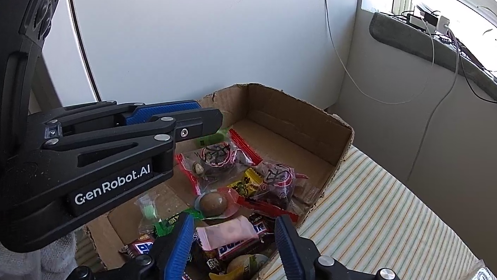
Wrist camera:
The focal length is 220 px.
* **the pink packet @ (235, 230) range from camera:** 17.7 cm
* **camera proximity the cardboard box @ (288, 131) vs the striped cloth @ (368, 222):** The striped cloth
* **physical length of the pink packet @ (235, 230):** 4.7 cm
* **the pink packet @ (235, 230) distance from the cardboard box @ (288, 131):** 16.3 cm
